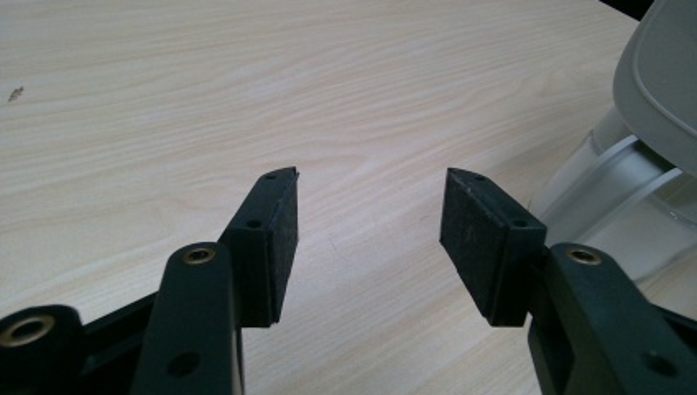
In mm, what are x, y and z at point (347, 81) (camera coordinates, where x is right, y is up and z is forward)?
(-1, 97, 299)

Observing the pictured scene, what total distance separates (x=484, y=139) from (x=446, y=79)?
0.08m

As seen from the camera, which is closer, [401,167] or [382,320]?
[382,320]

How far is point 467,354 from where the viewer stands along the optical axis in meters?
0.17

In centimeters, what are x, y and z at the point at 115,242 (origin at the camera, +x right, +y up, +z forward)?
(-11.9, -2.3, 18.1)

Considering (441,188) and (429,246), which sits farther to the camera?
(441,188)

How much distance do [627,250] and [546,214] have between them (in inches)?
1.85

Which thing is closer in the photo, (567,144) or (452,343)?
(452,343)

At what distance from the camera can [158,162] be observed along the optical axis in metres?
0.22

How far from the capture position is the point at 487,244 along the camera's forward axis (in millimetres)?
85

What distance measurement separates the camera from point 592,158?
0.18 metres

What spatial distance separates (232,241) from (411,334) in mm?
126

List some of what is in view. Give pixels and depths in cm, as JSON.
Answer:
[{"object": "bin", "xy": [632, 190], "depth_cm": 14.2}]

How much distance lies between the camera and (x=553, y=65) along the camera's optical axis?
371mm

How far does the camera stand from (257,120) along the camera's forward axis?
0.829 ft

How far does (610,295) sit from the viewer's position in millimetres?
62

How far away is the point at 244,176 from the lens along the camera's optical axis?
0.721ft

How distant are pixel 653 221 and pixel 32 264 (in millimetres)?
291
